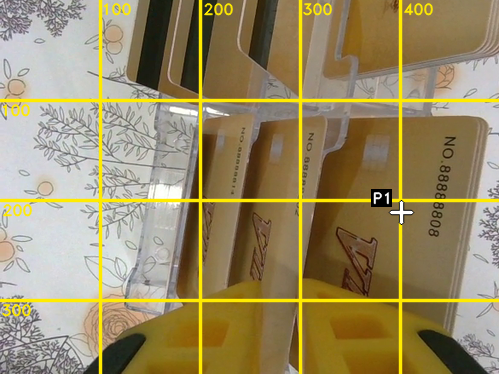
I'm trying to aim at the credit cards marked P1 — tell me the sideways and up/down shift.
0.032 meters right, 0.024 meters up.

